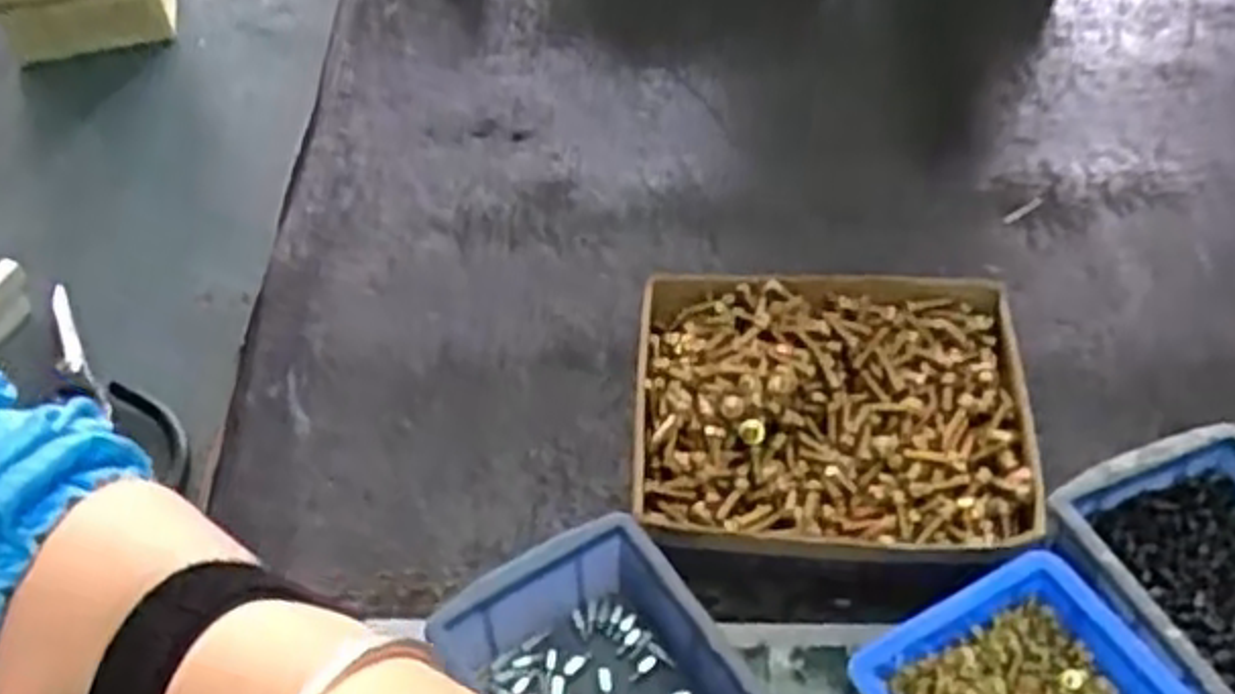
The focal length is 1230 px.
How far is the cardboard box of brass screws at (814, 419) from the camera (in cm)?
55.5
